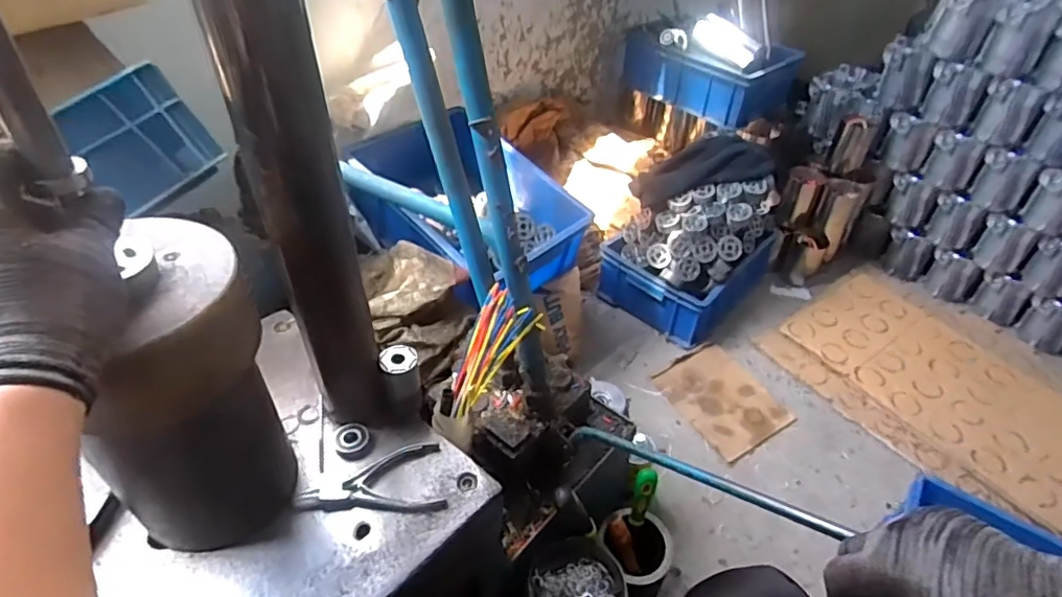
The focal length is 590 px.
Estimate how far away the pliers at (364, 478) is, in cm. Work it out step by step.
Opposite edges: (294, 507), (440, 445)
Physical span across the view ≈ 15.0 cm
Apparent span = √((440 - 294)² + (507 - 445)²) = 159 px
Depth = focal length · physical span / apparent span = 590 · 15.0 / 159 = 55.7 cm
